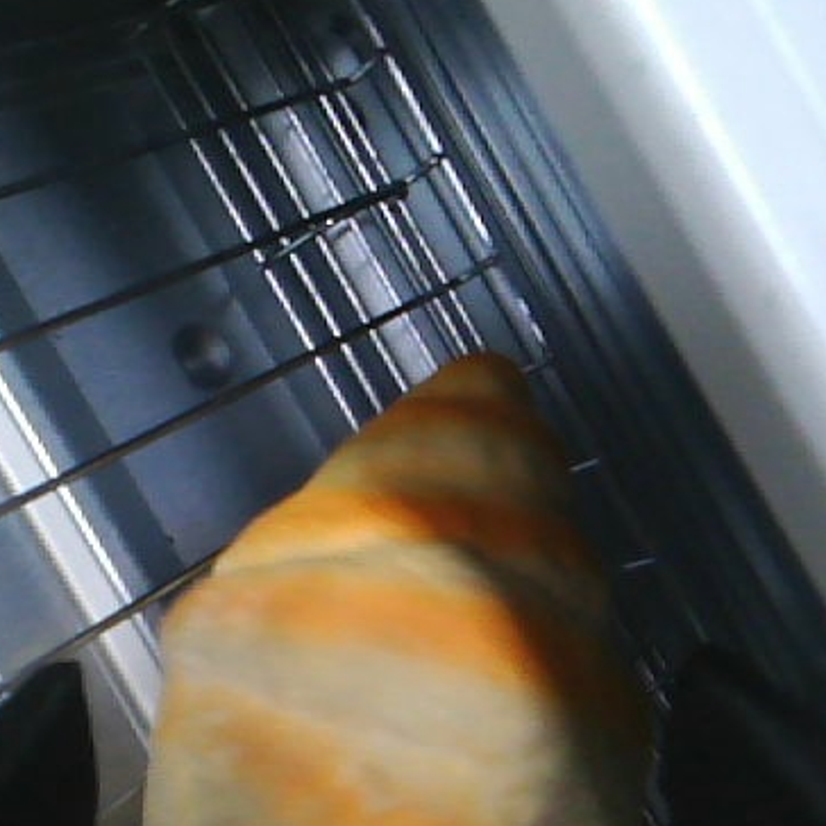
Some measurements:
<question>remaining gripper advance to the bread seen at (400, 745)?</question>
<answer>~0.019 m.</answer>
